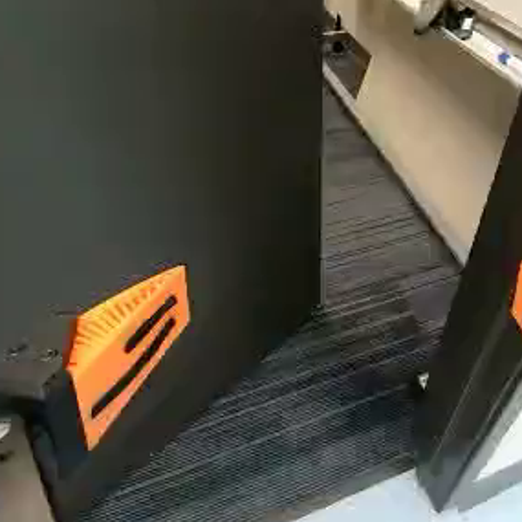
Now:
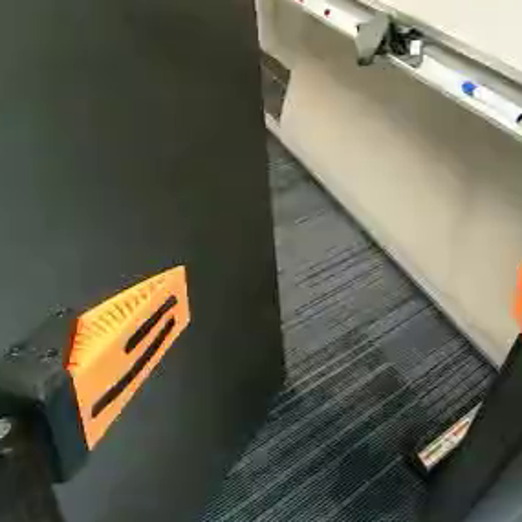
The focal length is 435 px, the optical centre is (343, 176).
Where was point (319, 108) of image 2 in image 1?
[386, 84]
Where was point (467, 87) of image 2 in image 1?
[503, 56]
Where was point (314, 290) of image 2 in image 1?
[358, 242]
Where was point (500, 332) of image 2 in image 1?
hidden
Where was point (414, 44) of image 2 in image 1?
[467, 21]
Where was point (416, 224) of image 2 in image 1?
[460, 198]
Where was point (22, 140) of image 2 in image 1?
[160, 18]
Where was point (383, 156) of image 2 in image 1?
[440, 133]
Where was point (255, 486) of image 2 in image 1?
[276, 377]
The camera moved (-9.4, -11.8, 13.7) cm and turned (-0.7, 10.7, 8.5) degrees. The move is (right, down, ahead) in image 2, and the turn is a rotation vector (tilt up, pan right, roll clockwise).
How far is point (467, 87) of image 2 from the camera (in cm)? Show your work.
In image 1: (503, 56)
Lens distortion: small
With the camera's turn undone = (503, 56) rotated by (0.7, -10.7, -8.5) degrees = (398, 40)
Shift in x = 398 - 467 = -69 px
Pixels from centre = 398 - 343 = 55 px
Depth = (focal length * move right - pixels from centre * move ahead) / shift = (435 * (-9.4) - 55 * 13.7) / (-69) = (-4089 - 753.5) / (-69) = -4842.5 / (-69) = 70.2 cm
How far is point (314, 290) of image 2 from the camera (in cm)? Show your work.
In image 1: (358, 242)
Lens distortion: small
With the camera's turn undone = (358, 242) rotated by (0.7, -10.7, -8.5) degrees = (286, 240)
Shift in y = 240 - 290 = -50 px
Pixels from centre = 240 - 176 = 64 px
Depth = (focal length * move down - pixels from centre * move ahead) / shift = (435 * (-11.8) - 64 * 13.7) / (-50) = (-5133 - 876.8) / (-50) = -6009.8 / (-50) = 120.2 cm
